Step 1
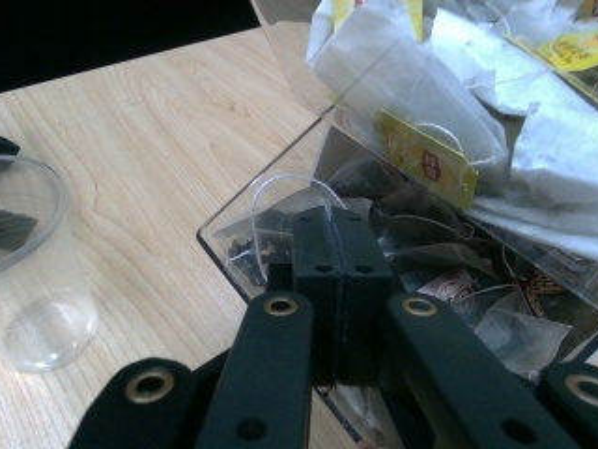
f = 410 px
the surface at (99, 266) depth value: 25.0 centimetres
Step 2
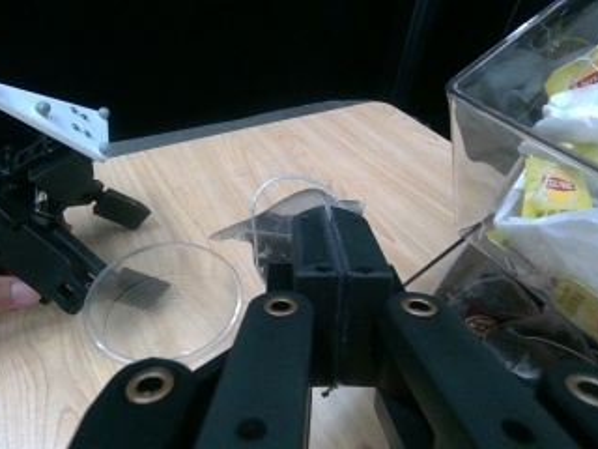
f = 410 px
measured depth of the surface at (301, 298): 7.6 centimetres
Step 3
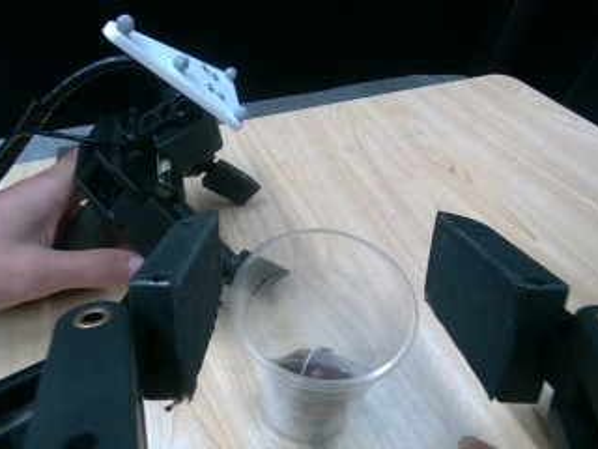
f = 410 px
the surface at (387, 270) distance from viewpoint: 16.6 centimetres
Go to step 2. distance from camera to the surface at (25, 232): 21.7 centimetres
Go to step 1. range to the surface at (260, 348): 6.3 centimetres
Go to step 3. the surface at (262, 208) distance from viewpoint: 32.3 centimetres
